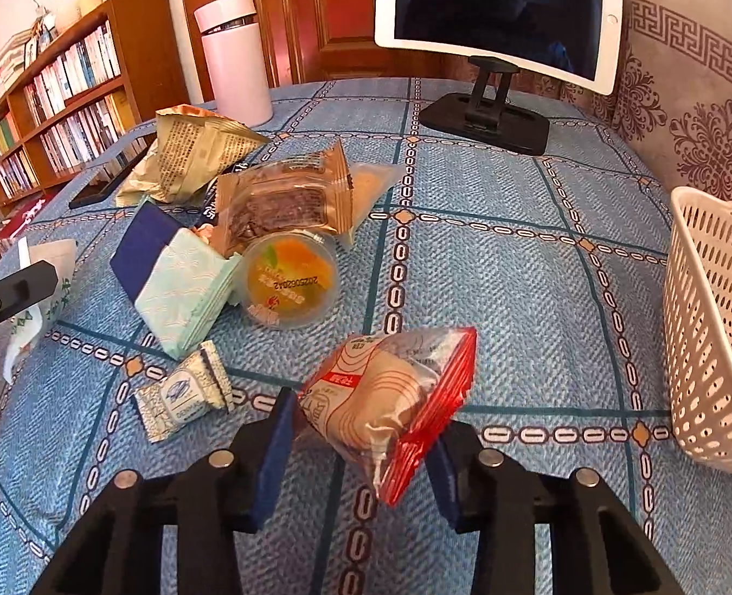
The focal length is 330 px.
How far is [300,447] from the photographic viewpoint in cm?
11.6

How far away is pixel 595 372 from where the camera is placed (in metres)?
0.128

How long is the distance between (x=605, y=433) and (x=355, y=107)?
0.386m

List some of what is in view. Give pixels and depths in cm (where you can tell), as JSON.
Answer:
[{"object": "basket", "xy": [727, 330]}, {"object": "red-edged bun", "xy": [386, 401], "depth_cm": 8.5}]

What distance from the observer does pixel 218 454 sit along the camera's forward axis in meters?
0.073

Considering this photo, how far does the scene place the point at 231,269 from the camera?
0.446 feet

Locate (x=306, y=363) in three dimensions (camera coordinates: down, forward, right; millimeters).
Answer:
(28, 140, -26)

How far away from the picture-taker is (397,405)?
82 millimetres

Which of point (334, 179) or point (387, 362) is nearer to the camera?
point (387, 362)

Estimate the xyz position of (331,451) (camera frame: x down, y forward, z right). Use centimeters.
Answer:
(5.8, 11.5, -1.3)

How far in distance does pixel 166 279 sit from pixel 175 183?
0.070m

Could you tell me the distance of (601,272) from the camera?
6.58 inches

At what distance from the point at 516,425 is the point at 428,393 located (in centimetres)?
6.1

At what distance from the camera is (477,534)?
91 millimetres

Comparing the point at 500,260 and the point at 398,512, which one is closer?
the point at 398,512

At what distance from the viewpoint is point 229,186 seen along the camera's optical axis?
0.180m

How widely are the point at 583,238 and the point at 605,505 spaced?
19.0cm

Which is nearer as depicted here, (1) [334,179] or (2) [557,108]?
(1) [334,179]
